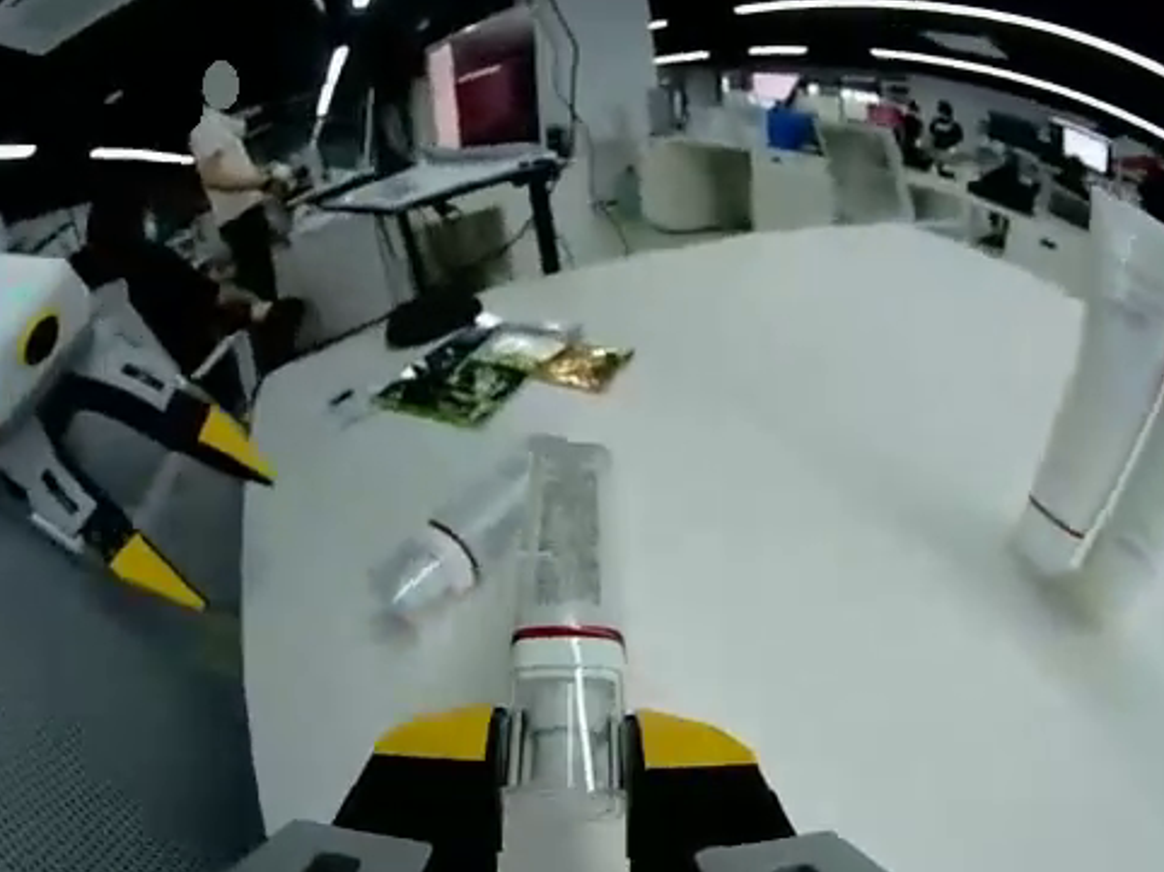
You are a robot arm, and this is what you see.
1. Not the length, the width: how wide is the tube located at (568, 643)?
Roughly 2.5 centimeters
